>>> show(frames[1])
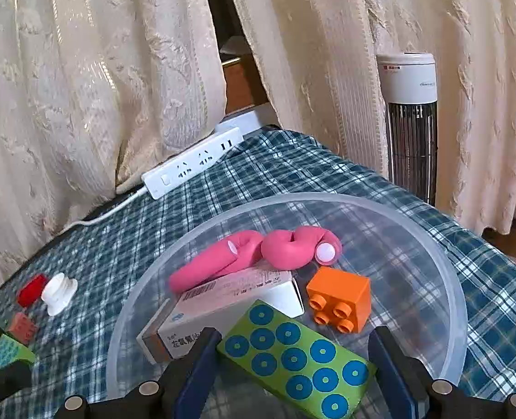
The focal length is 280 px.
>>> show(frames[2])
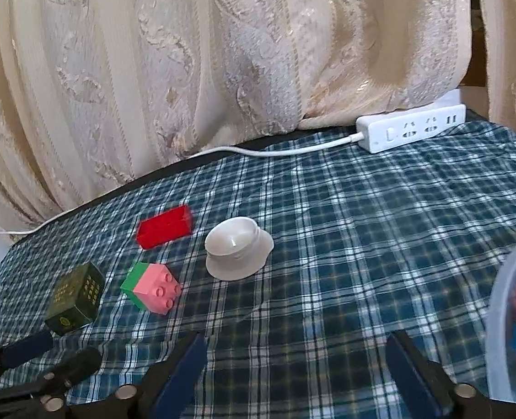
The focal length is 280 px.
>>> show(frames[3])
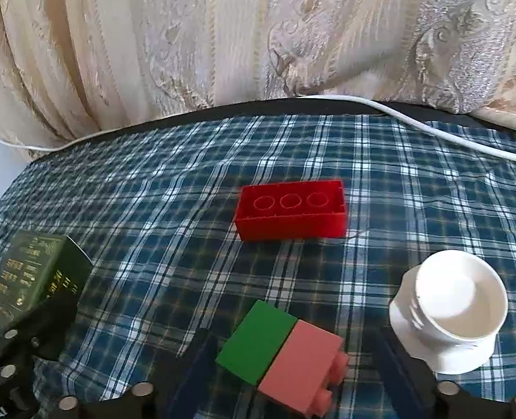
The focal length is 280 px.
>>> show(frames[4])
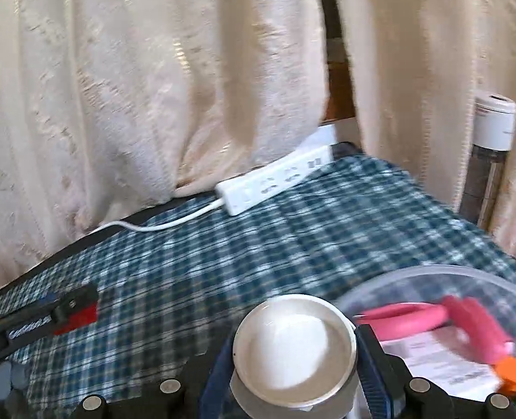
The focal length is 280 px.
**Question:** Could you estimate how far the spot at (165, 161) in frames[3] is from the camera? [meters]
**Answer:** Roughly 0.284 metres from the viewpoint.

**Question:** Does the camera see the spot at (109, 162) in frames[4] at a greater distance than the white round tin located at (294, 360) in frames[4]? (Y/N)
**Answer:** Y

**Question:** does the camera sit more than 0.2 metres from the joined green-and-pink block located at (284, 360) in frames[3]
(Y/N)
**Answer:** N

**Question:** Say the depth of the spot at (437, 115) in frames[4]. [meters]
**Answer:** 0.386 metres from the camera.

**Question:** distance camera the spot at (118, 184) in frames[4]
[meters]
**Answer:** About 0.421 metres from the camera.

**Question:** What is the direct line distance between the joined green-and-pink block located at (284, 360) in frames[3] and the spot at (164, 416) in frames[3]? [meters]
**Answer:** I'd say 0.047 metres.

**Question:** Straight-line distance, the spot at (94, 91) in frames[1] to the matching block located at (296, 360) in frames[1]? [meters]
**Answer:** About 0.511 metres.

